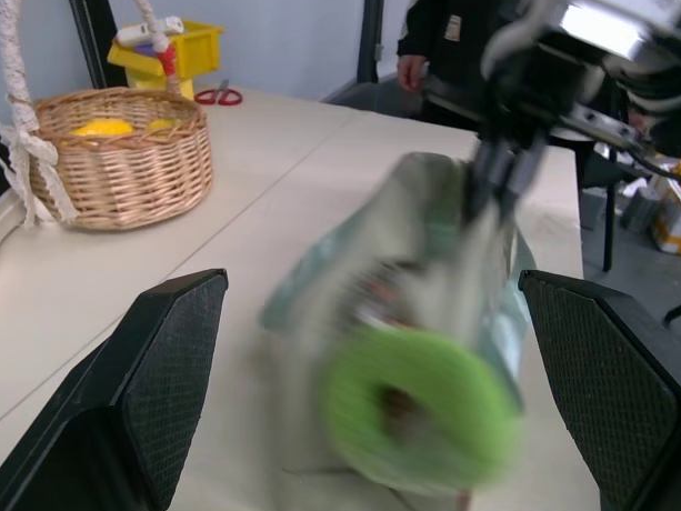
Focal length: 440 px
**The spot at pixel [633, 14] vs the spot at pixel [12, 428], which is nearer the lens? Use a full sentence.**
Between the spot at pixel [12, 428] and the spot at pixel [633, 14], the nearer to the camera turns out to be the spot at pixel [633, 14].

**What's the extra depth of the spot at pixel [656, 102] beyond the spot at pixel [663, 442]? Use a full sentence.**
Along the optical axis, the spot at pixel [656, 102] is offset behind the spot at pixel [663, 442] by 21.9 cm.

**Please compute the straight-line distance between the spot at pixel [116, 187] and the spot at pixel [92, 368]. Use a full sentence.**
The distance of the spot at pixel [116, 187] from the spot at pixel [92, 368] is about 42.8 cm.

